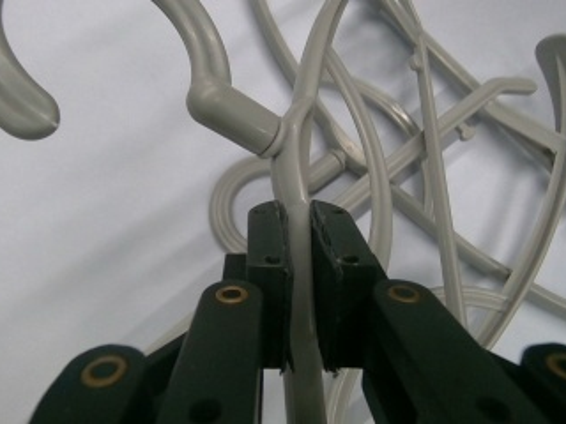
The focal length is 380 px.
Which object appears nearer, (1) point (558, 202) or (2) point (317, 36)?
(2) point (317, 36)

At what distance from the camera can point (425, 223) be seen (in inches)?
8.48

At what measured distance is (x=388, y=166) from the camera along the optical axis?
0.22 meters

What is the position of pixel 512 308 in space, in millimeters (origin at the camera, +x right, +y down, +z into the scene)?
(115, 49, 201)

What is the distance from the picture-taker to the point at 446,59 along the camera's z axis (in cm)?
25.2

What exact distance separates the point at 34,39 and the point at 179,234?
0.499 ft

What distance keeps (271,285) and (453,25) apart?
277 mm

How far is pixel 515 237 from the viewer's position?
22.9 centimetres

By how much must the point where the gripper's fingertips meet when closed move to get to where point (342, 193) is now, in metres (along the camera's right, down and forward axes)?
(0.030, -0.017, 0.103)

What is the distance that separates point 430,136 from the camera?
0.753ft

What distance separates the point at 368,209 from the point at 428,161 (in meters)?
0.05

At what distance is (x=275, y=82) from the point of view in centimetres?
23.7

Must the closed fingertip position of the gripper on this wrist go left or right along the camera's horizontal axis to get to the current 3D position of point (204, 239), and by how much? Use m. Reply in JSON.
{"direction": "left", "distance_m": 0.044}

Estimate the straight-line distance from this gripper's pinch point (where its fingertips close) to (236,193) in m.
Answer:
0.10

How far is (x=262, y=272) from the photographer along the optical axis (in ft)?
0.24

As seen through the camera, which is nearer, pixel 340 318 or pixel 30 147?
pixel 340 318

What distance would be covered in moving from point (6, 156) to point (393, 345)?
0.22 m

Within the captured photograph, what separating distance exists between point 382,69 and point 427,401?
23.8cm

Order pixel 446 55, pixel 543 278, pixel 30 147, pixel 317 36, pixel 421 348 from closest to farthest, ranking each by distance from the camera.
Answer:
1. pixel 421 348
2. pixel 317 36
3. pixel 30 147
4. pixel 543 278
5. pixel 446 55

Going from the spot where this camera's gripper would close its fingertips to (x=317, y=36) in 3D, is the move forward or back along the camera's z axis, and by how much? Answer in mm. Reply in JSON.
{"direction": "forward", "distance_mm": 23}

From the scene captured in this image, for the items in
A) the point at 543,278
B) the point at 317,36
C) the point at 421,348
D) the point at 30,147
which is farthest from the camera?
the point at 543,278

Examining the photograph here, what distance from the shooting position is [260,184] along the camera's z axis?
0.21 meters

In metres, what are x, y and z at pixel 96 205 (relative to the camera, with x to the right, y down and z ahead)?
(-0.098, -0.003, 0.194)

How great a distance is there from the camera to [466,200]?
9.10 inches

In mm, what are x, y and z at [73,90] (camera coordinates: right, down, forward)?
(-122, -70, 213)

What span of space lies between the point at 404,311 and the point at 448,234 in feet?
0.53

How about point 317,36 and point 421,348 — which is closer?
point 421,348
